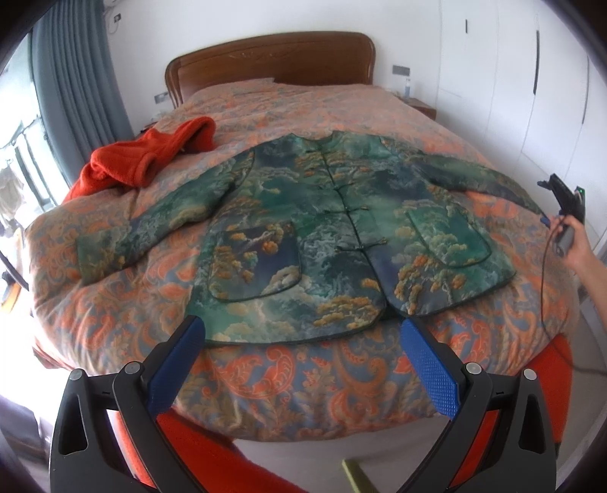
From the viewpoint, point (x=238, y=142) is farther than point (x=236, y=213) by approximately 29.1 cm.
From the viewpoint, point (x=280, y=75) is farther than point (x=162, y=225) by approximately 131.4 cm.
From the viewpoint, point (x=347, y=181) is farther than point (x=391, y=219) by approximately 9.6 cm.
In the real scene, point (x=347, y=181) and point (x=280, y=75) are separated by 196.0 cm, point to point.
Relative to the camera, point (x=361, y=273) sits at a depth of 31.2 cm.
